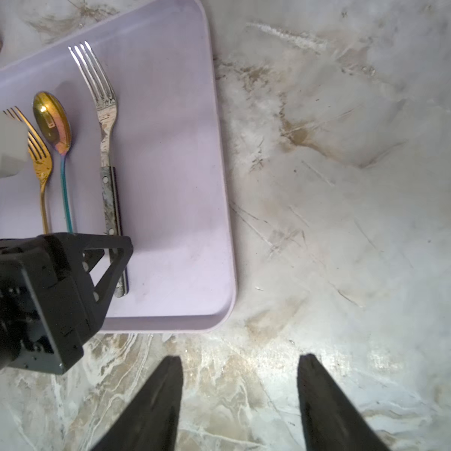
Operator: Is the gold fork seen at column 39, row 152 leftward or rightward of the gripper?
Robot: left
Operator: Robot, how far are your fingertips from the steel fork seen at column 87, row 61? Report lengths in mm. No need to be exact. Leave out the unit.
Robot: 301
Operator: In the camera's picture, would you move the gripper up or down to point at the gold fork seen at column 39, row 152?
Robot: up
Operator: Forward gap along the tool axis between gripper tips and the gold fork seen at column 39, row 152? Report lengths in mm. No need to be exact. Leave out the unit.
Robot: 205
